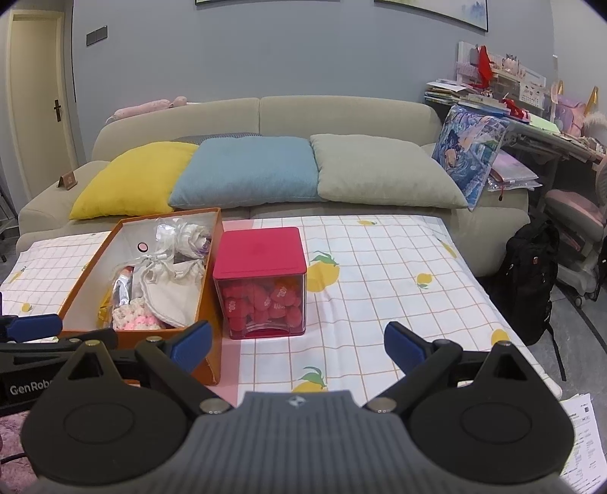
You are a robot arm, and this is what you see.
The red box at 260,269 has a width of 4.6 inches.
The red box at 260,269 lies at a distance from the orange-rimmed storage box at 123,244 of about 13.2 inches.
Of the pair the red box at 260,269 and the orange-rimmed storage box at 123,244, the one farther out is the orange-rimmed storage box.
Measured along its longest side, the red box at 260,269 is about 6.4 inches.
